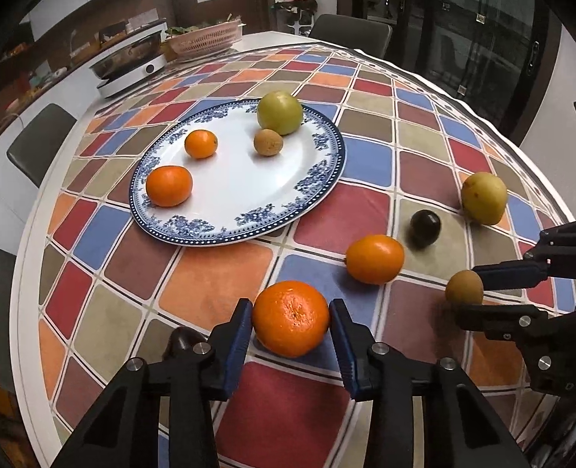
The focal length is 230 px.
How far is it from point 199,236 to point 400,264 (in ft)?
0.438

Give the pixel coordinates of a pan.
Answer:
[130, 64]

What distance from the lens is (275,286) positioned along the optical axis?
0.114 meters

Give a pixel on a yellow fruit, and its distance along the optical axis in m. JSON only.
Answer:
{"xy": [484, 198], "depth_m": 0.142}

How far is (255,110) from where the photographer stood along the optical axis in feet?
0.852

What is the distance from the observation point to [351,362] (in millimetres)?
71

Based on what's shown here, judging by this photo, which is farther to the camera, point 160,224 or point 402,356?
point 160,224

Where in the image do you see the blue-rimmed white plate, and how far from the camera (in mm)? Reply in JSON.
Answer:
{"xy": [248, 177], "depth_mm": 200}

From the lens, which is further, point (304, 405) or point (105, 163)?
point (105, 163)

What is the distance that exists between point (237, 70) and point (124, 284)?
0.468m

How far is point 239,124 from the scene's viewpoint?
25.2cm

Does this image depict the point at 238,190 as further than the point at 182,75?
No

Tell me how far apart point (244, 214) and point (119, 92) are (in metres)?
0.700

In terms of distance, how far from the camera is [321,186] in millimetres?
175

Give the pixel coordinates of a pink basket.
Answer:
(206, 37)

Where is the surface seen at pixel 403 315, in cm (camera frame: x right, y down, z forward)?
(7.5, 5.2, 13.1)

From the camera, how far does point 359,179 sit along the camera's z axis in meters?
0.196

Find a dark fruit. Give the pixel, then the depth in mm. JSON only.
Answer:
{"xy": [183, 339], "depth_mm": 110}

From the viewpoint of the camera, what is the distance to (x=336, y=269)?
15.2 centimetres

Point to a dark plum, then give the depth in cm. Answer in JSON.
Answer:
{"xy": [425, 228], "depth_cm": 14.5}

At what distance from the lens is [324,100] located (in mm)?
289

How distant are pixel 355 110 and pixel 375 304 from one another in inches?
9.85

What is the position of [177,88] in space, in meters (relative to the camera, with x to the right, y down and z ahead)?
(-0.232, -0.309, 0.383)
